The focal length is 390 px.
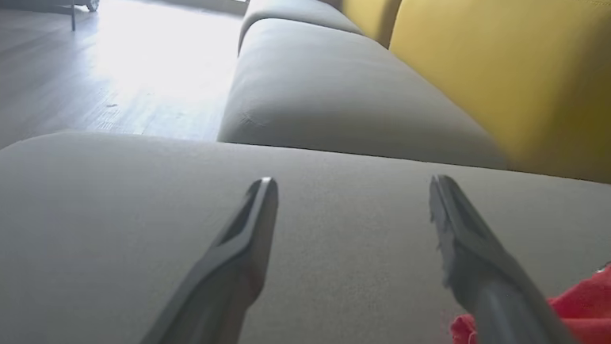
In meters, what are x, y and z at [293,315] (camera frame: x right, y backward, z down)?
(-0.007, -0.273, 0.096)

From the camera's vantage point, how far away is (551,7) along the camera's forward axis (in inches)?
27.63

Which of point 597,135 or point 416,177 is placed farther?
point 597,135

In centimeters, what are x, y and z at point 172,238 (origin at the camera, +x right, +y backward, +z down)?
(-10.3, -32.2, 5.1)

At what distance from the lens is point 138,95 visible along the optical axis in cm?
143.1

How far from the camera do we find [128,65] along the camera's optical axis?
167.5cm

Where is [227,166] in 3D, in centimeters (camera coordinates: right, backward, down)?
(-8.4, -43.3, -0.7)

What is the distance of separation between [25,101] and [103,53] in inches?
21.89

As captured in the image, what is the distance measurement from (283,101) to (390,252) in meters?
0.436

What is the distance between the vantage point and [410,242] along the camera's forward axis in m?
0.352

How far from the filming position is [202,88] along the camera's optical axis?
1.588 metres

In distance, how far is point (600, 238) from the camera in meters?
0.401

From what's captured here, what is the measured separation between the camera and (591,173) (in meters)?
0.709

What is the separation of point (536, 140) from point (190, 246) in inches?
26.89

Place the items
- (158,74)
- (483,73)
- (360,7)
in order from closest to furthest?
1. (483,73)
2. (158,74)
3. (360,7)

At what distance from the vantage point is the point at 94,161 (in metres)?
0.419

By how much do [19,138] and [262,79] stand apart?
751 millimetres

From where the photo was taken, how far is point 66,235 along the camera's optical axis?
0.317 m

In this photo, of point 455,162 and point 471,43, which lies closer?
point 455,162

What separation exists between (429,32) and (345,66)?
0.418m

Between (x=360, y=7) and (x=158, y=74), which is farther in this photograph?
(x=360, y=7)

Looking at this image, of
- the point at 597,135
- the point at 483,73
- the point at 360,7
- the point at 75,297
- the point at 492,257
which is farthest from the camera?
the point at 360,7

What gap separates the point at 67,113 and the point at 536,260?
133.0 cm
